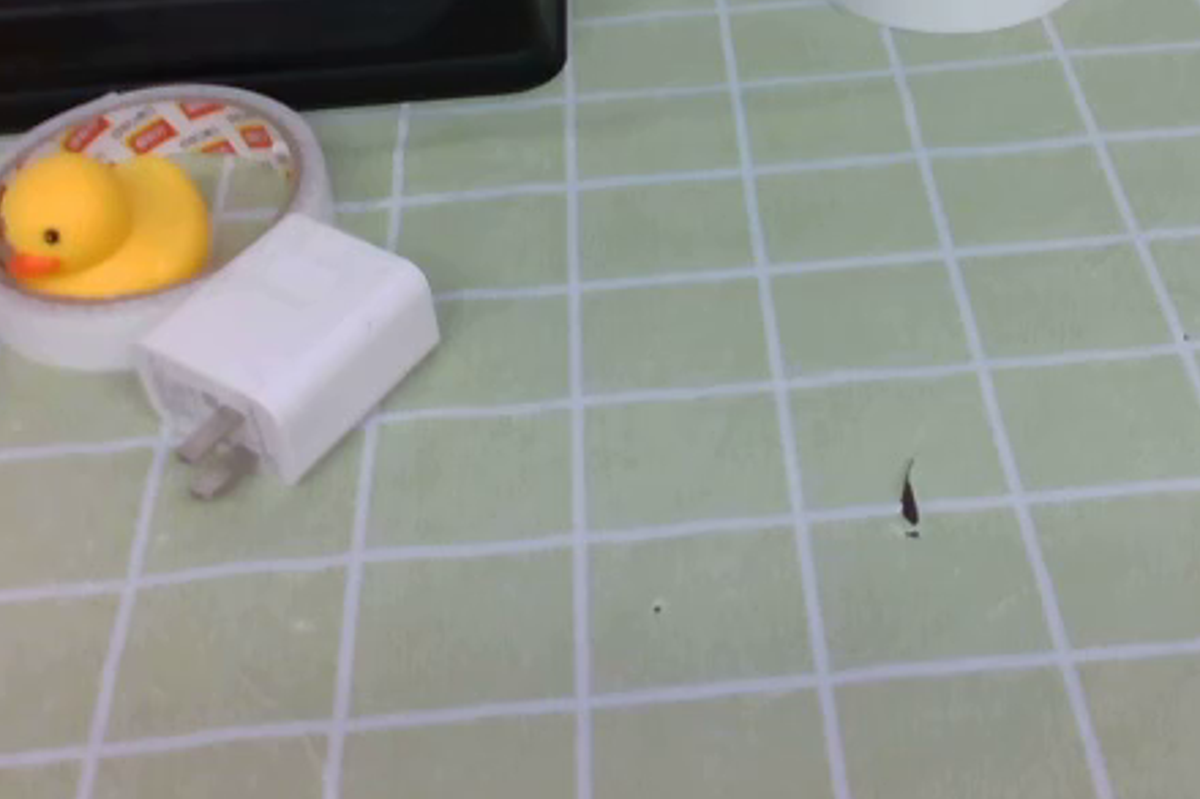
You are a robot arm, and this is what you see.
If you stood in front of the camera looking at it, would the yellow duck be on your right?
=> Yes
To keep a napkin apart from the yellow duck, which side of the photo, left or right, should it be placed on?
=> Right
